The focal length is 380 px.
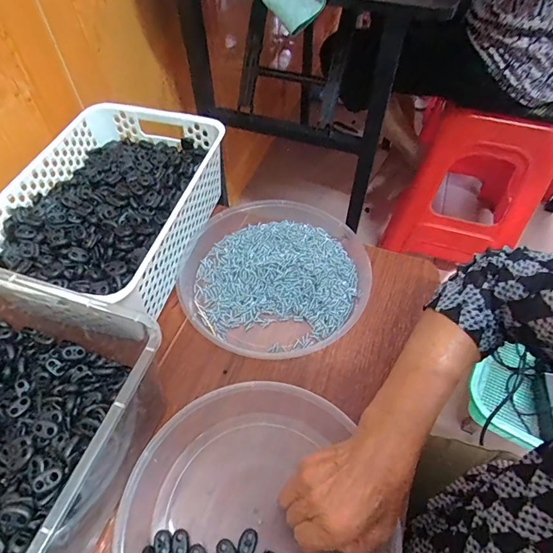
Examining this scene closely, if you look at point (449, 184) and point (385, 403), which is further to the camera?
point (449, 184)

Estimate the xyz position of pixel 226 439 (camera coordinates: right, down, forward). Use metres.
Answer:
(-0.051, 0.165, 0.390)

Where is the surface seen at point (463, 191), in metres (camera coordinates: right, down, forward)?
(0.786, -0.358, 1.614)

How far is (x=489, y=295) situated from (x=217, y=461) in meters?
0.300

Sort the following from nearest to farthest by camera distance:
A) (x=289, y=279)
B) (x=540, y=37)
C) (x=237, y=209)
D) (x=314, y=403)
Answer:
(x=314, y=403) → (x=289, y=279) → (x=237, y=209) → (x=540, y=37)

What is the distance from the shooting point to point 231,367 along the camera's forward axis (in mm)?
434

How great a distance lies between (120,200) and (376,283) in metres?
0.337

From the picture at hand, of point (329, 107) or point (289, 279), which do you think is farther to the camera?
point (329, 107)

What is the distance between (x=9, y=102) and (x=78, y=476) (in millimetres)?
476

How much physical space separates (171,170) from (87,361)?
0.873 feet

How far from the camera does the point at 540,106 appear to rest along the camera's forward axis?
82.4 cm

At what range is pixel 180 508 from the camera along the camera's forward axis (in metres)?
0.354

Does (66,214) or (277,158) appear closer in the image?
(66,214)

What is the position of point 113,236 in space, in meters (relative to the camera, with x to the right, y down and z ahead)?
(-0.189, -0.046, 0.446)

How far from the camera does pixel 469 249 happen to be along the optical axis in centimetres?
111.1

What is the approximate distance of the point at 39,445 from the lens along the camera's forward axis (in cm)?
31.1

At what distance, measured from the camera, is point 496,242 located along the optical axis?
109.8cm

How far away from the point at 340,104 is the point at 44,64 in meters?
0.491

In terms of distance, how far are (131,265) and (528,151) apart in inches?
36.34

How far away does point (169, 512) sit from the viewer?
35.1 centimetres

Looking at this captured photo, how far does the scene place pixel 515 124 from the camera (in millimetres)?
858

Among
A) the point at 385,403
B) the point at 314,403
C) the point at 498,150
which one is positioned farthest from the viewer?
the point at 498,150

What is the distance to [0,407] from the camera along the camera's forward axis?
37.0 centimetres
